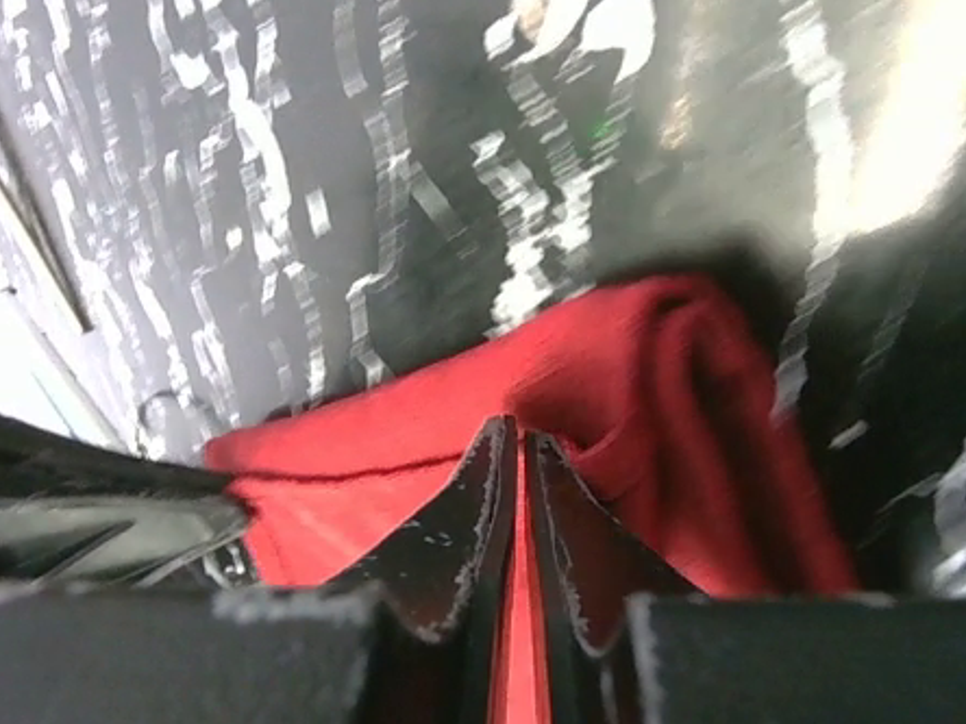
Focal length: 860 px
Operator: In the left-right direction, how far is the red cloth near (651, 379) from the fingers in mm?
Robot: 19 millimetres right
